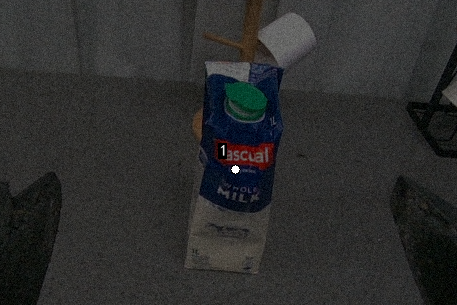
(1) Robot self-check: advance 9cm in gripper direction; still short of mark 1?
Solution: Yes.
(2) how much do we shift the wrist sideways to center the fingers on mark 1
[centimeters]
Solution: Right: 2.7cm.
